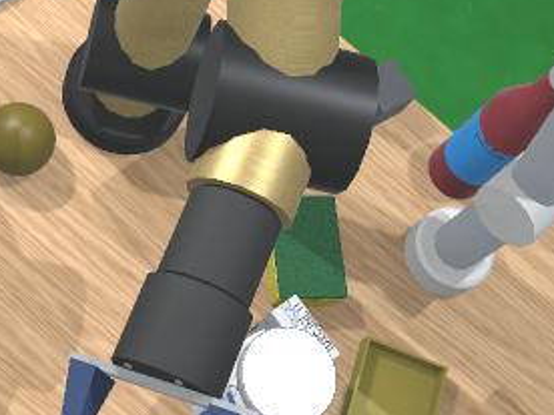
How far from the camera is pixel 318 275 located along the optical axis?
3.645 feet

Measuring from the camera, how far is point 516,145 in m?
1.097

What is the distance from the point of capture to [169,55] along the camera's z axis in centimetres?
100.4

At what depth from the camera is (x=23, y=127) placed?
1.038 metres

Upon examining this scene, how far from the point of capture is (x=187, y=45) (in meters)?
1.009

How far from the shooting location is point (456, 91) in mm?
2012

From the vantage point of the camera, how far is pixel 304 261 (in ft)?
3.646

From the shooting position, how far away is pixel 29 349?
1.042m
